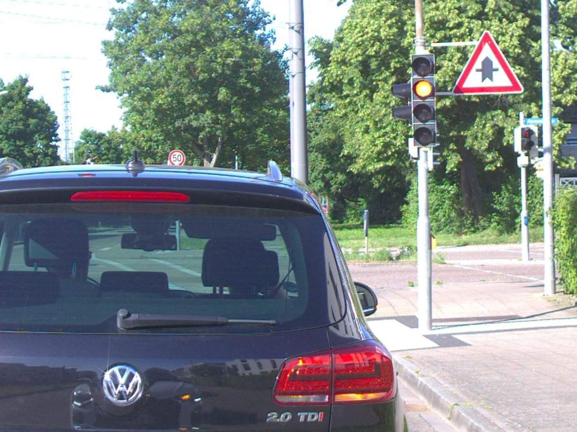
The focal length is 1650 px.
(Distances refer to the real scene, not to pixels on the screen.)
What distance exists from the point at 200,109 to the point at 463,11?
2239cm

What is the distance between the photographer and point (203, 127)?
227 ft

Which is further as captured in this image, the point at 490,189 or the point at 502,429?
the point at 490,189

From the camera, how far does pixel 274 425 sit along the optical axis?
4.68 metres

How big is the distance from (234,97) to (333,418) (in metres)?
61.8

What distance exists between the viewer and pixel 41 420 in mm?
4684

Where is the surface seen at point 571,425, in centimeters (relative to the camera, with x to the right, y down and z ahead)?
(186, 137, 1093)

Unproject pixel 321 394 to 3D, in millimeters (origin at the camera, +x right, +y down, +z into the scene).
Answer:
(96, 507, 4745)

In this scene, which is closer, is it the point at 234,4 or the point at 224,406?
the point at 224,406

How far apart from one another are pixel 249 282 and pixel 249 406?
1.16 feet

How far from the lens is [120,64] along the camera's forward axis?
229 ft

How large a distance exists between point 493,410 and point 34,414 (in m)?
7.56

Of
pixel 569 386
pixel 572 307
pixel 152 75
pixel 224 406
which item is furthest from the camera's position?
pixel 152 75

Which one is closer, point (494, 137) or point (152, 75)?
point (494, 137)

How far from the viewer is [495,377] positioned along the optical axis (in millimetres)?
13913

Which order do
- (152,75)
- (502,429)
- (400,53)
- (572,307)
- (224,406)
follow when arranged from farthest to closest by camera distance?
(152,75)
(400,53)
(572,307)
(502,429)
(224,406)

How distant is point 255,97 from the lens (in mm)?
69137

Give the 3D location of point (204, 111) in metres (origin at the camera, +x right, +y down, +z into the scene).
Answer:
(-3.53, -4.33, 69.04)

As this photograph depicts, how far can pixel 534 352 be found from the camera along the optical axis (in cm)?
1608

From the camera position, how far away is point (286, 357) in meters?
4.70

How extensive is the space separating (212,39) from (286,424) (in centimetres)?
6348

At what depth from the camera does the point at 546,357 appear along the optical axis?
15545 mm

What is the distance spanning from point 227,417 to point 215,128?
7494 centimetres
